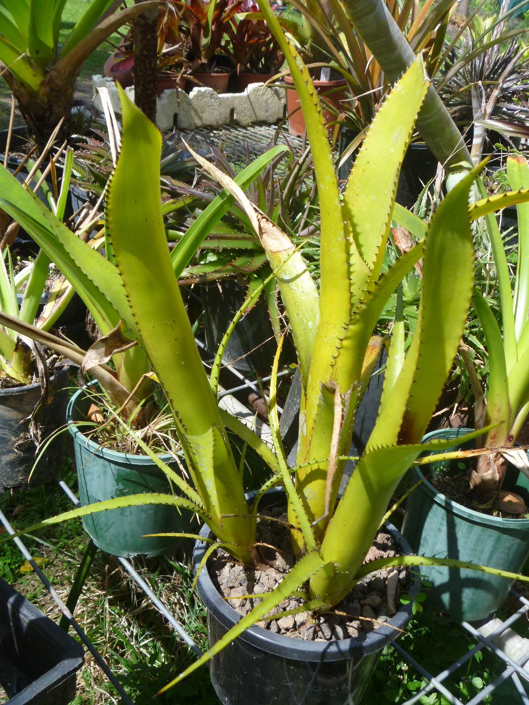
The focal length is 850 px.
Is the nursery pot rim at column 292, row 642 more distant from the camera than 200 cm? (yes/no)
No.
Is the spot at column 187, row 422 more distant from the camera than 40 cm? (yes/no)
Yes.
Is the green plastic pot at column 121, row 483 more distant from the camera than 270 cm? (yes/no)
No.
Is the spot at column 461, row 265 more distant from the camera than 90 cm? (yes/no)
No.
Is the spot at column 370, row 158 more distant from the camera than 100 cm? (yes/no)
No.
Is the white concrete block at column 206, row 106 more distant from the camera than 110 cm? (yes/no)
Yes.
